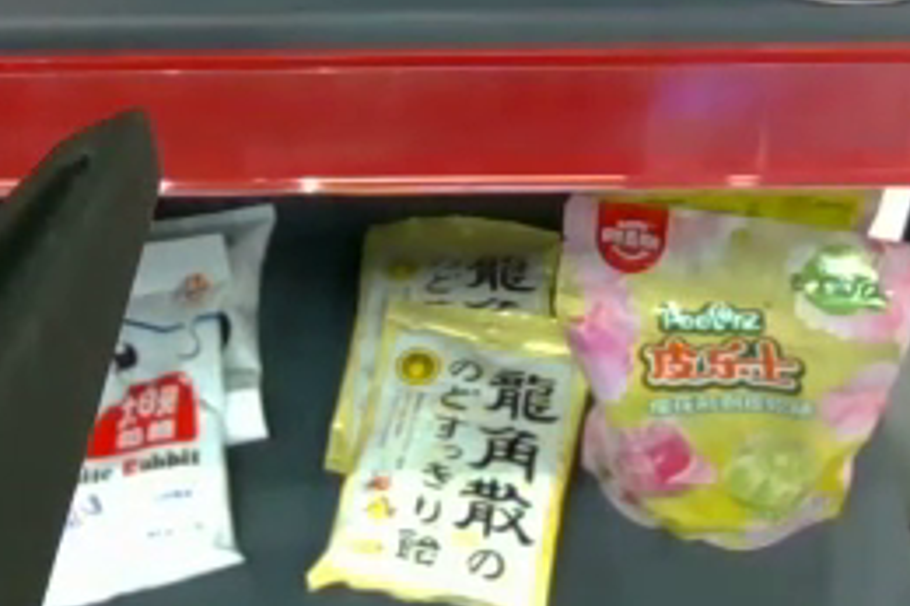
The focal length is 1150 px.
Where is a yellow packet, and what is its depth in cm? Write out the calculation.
Pixel: (449, 506)
Edges: (426, 599), (483, 314)
Span in the image = sqrt((483 - 426)^2 + (599 - 314)^2) = 291 px
Actual span: about 18.3 cm
Depth = focal length * actual span / span in the image = 1150 * 18.3 / 291 = 72.3 cm
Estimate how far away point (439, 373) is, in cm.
72.7
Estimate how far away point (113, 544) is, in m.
0.665
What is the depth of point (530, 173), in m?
0.316
